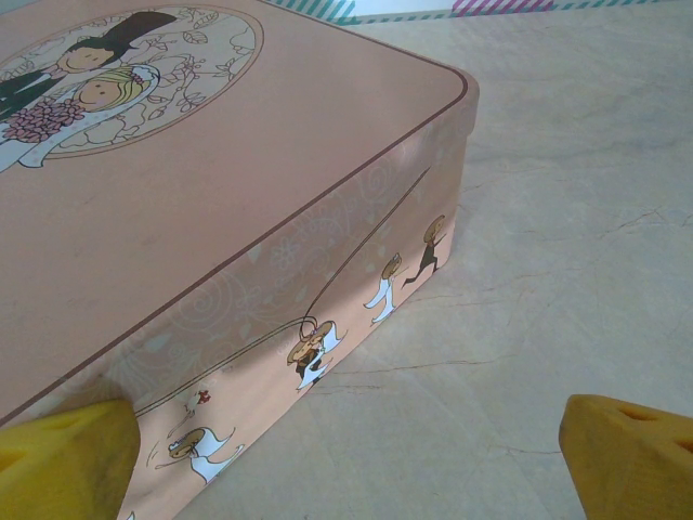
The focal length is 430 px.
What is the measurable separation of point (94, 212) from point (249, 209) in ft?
0.141

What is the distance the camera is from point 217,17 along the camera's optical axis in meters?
0.189

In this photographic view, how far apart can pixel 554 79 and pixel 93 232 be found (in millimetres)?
295

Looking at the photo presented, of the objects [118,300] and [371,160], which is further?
[371,160]

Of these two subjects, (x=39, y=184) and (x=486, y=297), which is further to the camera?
(x=486, y=297)

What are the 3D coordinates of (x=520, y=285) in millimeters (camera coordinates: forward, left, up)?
(187, -79, -11)

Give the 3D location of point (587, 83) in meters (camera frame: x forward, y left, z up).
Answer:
(0.277, -0.162, 0.117)

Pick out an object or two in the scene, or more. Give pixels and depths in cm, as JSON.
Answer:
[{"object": "pink tin box", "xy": [271, 163], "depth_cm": 12.2}]

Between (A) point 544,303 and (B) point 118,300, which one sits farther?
(A) point 544,303

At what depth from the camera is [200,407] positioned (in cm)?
11.9

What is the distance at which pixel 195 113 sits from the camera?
0.465 ft

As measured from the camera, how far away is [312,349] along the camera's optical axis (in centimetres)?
14.8

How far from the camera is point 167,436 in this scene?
0.373 ft

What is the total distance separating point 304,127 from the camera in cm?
13.1

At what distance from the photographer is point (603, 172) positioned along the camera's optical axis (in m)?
0.225

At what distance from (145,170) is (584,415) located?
0.127 meters

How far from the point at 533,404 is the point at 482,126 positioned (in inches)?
6.80

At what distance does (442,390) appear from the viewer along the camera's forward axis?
0.528 feet
